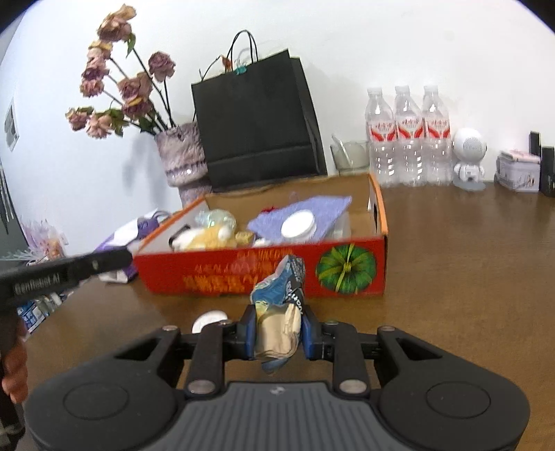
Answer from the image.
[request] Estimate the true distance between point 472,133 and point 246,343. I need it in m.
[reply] 0.581 m.
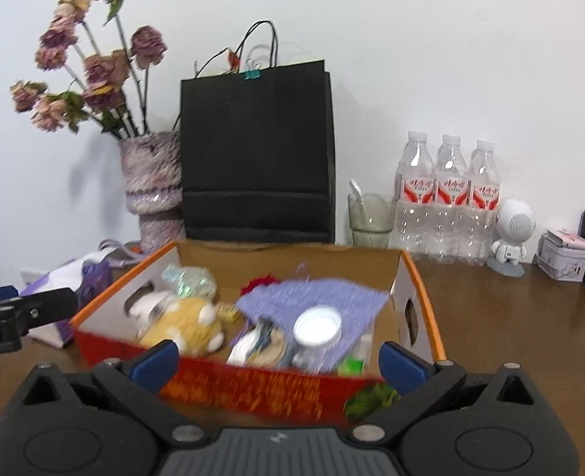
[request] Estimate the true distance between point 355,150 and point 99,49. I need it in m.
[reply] 0.667 m.
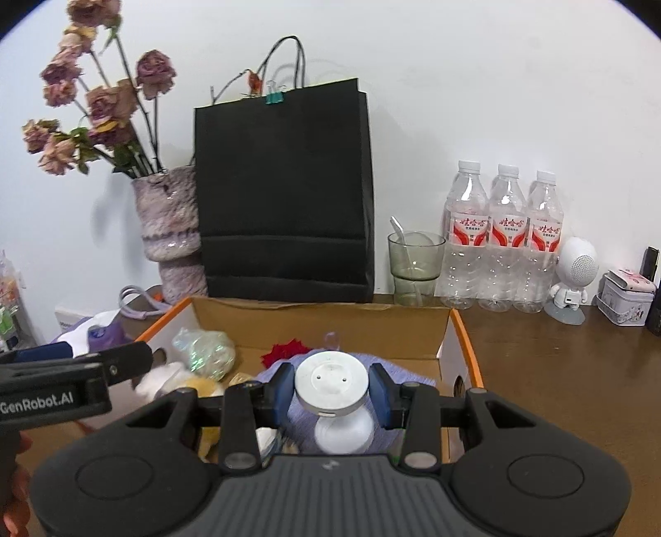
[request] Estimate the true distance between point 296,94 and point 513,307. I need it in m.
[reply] 0.461 m.
